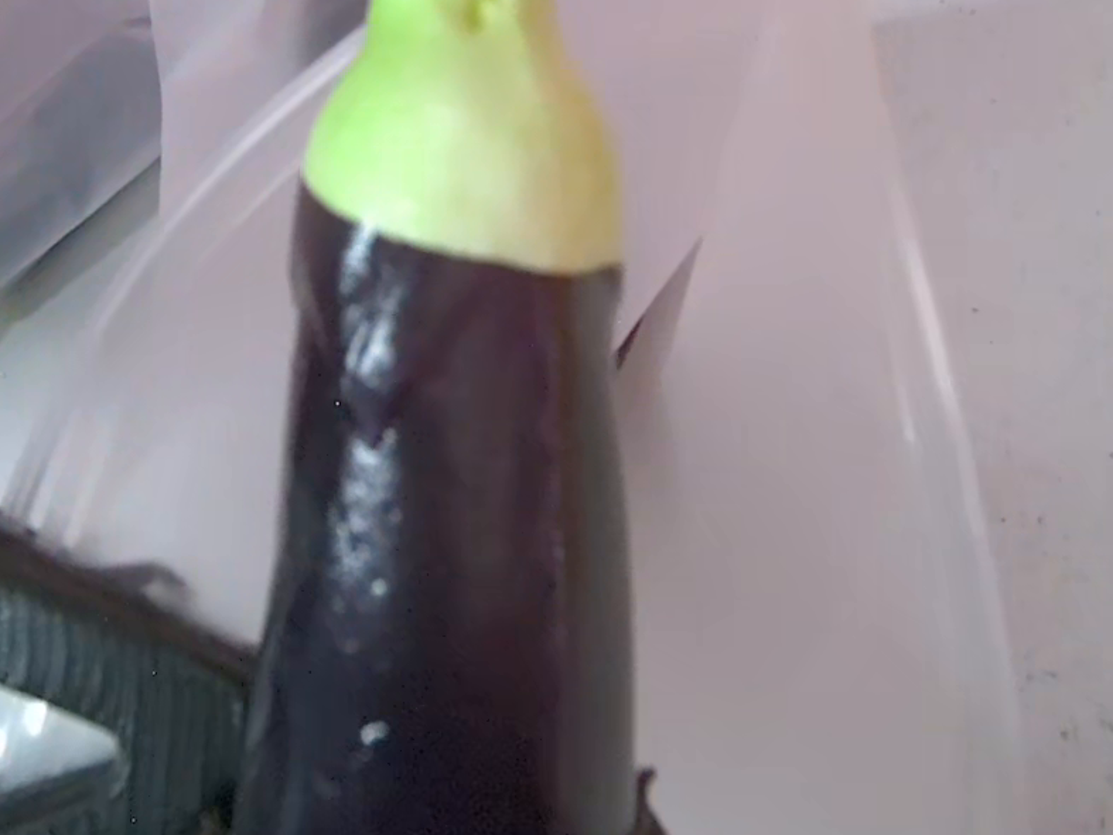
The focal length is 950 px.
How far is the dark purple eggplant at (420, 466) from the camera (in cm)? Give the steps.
Real size ≈ 2.7 cm
Opposite edges: (288, 455), (621, 483)
Apparent size = √((621 − 288)² + (483 − 455)²) = 334 px
Distance = focal length × real size / apparent size = 950 × 2.7 / 334 = 7.7 cm
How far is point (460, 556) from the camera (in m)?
0.071
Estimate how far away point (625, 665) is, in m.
0.078
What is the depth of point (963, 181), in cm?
22.4
